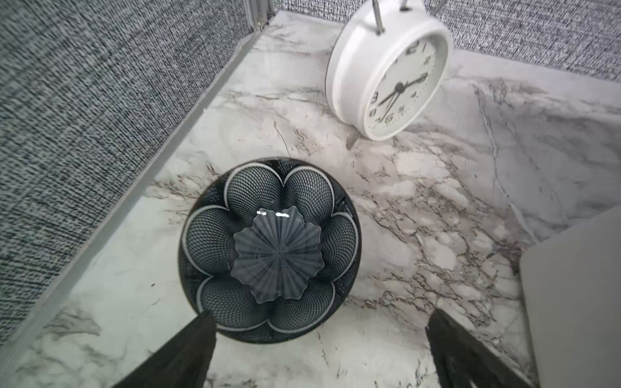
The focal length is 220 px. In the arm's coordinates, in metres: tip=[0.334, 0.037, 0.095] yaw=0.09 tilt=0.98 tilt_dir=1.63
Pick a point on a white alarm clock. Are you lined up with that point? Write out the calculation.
White alarm clock: pixel (393, 47)
Where the gripper would land if lowered vertically: (315, 326)
Error right in the image ≈ 0.056 m
Error up in the image ≈ 0.170 m
Image right, in the arm's axes = (cos(yaw), sin(yaw)) = (cos(0.09), sin(0.09)) = (0.996, 0.090)
Image up, in the arm's axes = (-sin(yaw), cos(yaw)) = (-0.090, 0.996)
Move = error right × image right + error up × image up = 0.056 × (0.996, 0.090) + 0.170 × (-0.090, 0.996) = (0.040, 0.174) m
Target = tip + move = (0.334, 0.037) + (0.040, 0.174) = (0.374, 0.211) m
Length of the move = √(0.040² + 0.174²) = 0.179 m
Lined up (within 0.02 m)? 0.179 ≥ 0.02, so no
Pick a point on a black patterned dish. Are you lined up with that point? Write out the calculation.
Black patterned dish: pixel (270, 247)
Where the gripper would land if lowered vertically: (315, 326)
Error right in the image ≈ -0.035 m
Error up in the image ≈ 0.054 m
Image right, in the arm's axes = (cos(yaw), sin(yaw)) = (cos(0.09), sin(0.09)) = (0.996, 0.090)
Image up, in the arm's axes = (-sin(yaw), cos(yaw)) = (-0.090, 0.996)
Move = error right × image right + error up × image up = -0.035 × (0.996, 0.090) + 0.054 × (-0.090, 0.996) = (-0.040, 0.051) m
Target = tip + move = (0.334, 0.037) + (-0.040, 0.051) = (0.294, 0.088) m
Length of the move = √((-0.040)² + 0.051²) = 0.065 m
Lined up (within 0.02 m)? 0.065 ≥ 0.02, so no
